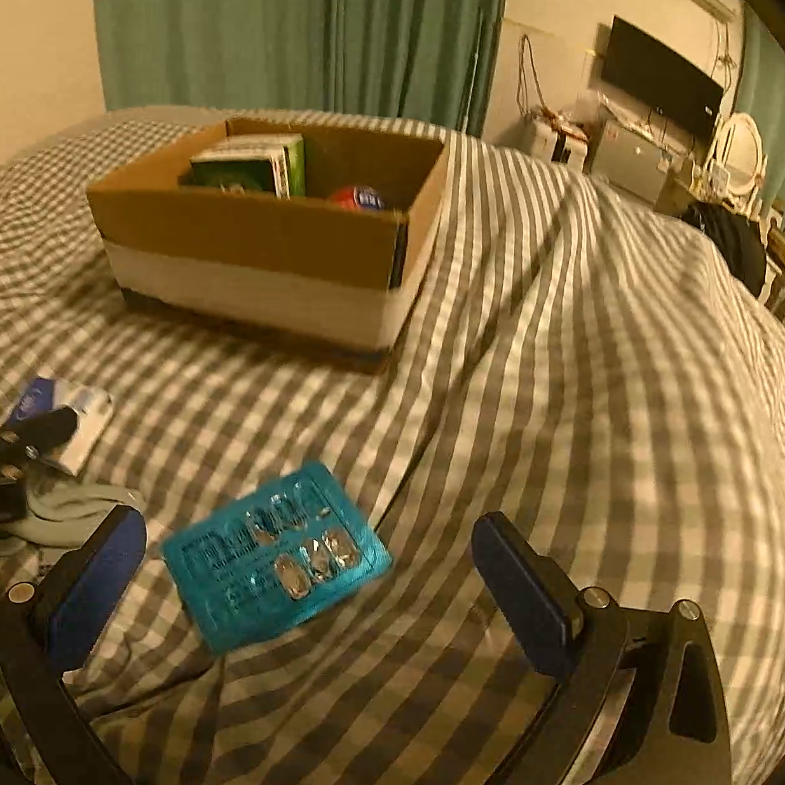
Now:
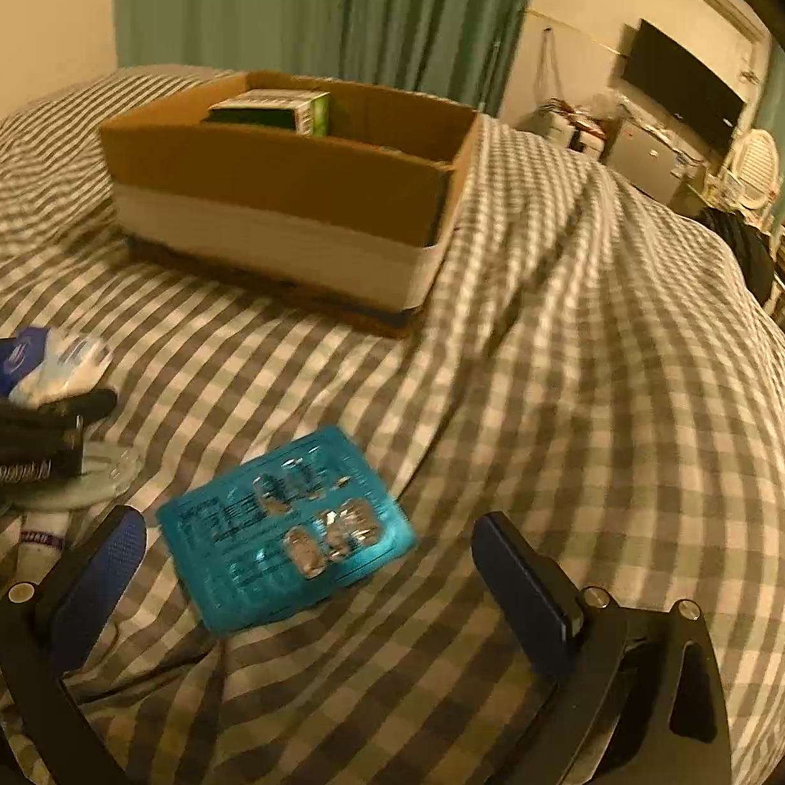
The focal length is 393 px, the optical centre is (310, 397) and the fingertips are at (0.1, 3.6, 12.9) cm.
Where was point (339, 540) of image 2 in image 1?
[322, 565]
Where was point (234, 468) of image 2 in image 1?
[229, 505]
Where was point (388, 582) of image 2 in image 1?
[367, 600]
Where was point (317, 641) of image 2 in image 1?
[307, 654]
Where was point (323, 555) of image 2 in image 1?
[308, 578]
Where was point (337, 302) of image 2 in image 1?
[317, 346]
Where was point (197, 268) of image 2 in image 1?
[189, 319]
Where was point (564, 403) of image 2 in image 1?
[531, 427]
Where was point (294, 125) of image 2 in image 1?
[271, 174]
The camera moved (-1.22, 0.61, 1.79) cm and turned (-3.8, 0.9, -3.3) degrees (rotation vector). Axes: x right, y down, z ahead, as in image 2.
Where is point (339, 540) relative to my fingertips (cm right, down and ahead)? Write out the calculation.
Same point in image 1: (322, 565)
Lens distortion: small
With the camera's turn undone = (322, 565) rotated by (3.8, -0.9, 3.3) degrees = (307, 535)
Parallax in x = 307 - 339 = -32 px
Pixels from centre = 307 - 310 = -3 px
Depth = (focal length * move right - pixels from centre * move ahead) / parallax = (393 * (-1.22) - (-3) * 1.79) / (-32) = (-479.46 - (-5.37)) / (-32) = -474.09 / (-32) = 14.8 cm
Right of the camera ≈ 1.1 cm
Down from the camera ≈ 5.6 cm
From the fingertips = (right, down, depth) - fingertips = (1.1, 5.6, 14.8) - (0.1, 3.6, 12.9) = (1.0, 2.0, 1.9) cm
Between the fingers? no
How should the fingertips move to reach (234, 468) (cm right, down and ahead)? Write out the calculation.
Same point in image 1: (229, 505)
Lens distortion: too large to triangulate
Depth ≈ 16.5 cm
Right of the camera = (x - centre x) * depth / focal length = (234 - 310) * 16.5 / 393 = -3.2 cm
Down from the camera = (y - centre y) * depth / focal length = (468 - 397) * 16.5 / 393 = 3.0 cm
From the fingertips = (right, down, depth) - fingertips = (-3.2, 3.0, 16.5) - (0.1, 3.6, 12.9) = (-3.3, -0.6, 3.6) cm
Between the fingers? no
